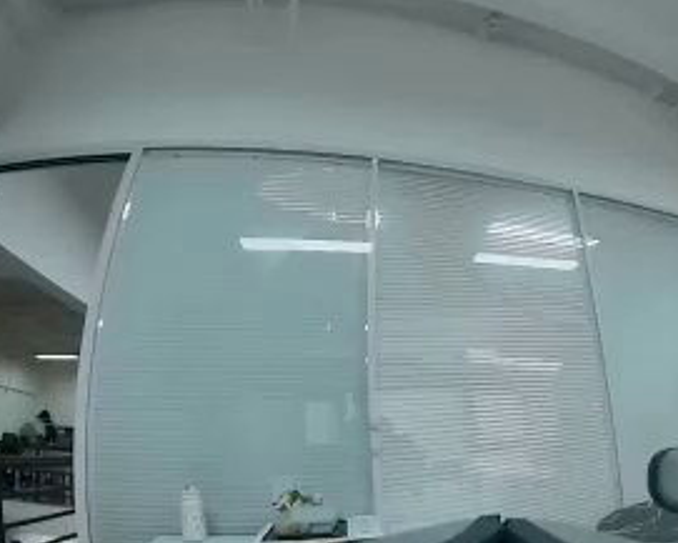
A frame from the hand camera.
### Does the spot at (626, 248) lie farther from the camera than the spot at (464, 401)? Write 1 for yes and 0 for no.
1

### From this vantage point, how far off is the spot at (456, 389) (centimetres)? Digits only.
141

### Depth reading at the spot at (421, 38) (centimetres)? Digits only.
231

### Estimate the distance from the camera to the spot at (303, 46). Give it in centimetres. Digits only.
221

